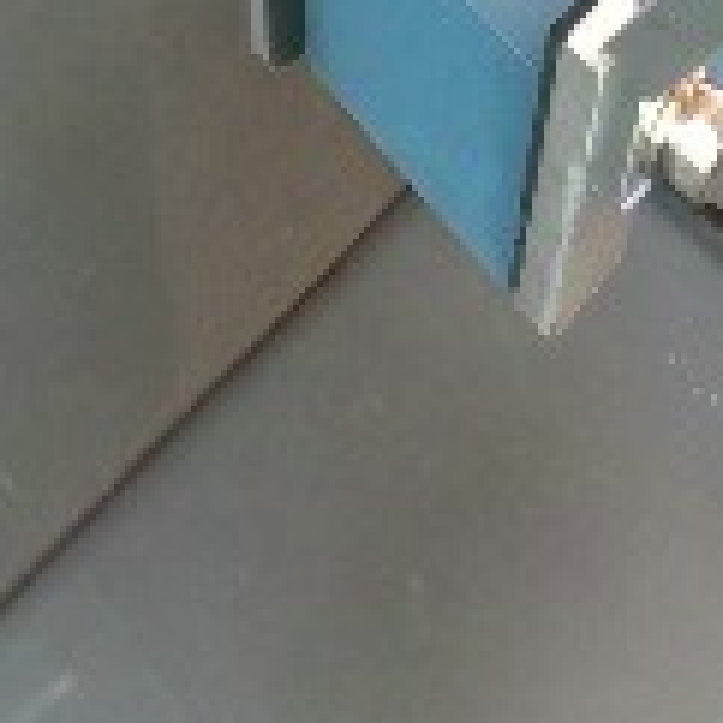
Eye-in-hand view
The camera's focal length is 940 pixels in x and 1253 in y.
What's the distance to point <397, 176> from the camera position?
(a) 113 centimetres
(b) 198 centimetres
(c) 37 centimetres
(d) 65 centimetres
(c) 37 centimetres
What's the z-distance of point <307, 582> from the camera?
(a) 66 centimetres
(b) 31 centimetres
(b) 31 centimetres
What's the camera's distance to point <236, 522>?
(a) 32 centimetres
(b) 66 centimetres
(a) 32 centimetres
